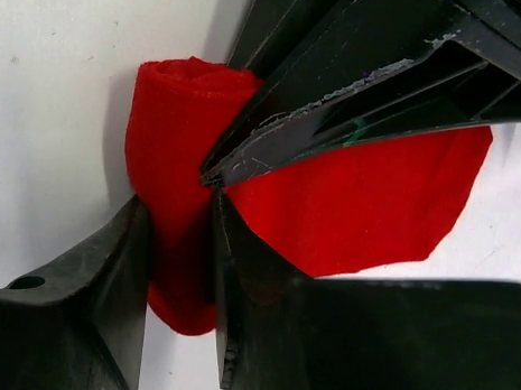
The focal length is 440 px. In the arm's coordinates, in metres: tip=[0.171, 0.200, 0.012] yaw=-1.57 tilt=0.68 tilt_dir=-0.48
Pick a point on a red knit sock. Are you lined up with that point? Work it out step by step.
Red knit sock: at (351, 210)
Where the gripper would land, going straight down: (181, 200)
Offset right in the picture: about 0.075 m
Offset up in the picture: about -0.017 m
Picture right, in the arm's axes = (cos(yaw), sin(yaw)) = (cos(-1.57), sin(-1.57)) = (0.001, -1.000)
Picture up, in the arm's axes = (-sin(yaw), cos(yaw)) = (1.000, 0.001)
Move = offset right * picture right + offset up * picture up = 0.075 * (0.001, -1.000) + (-0.017) * (1.000, 0.001) = (-0.017, -0.075) m
Target = tip + move = (0.171, 0.200) + (-0.017, -0.075) = (0.154, 0.125) m
Distance to move = sqrt((-0.017)^2 + (-0.075)^2) = 0.077 m
Lined up (within 0.02 m)? 0.077 >= 0.02, so no
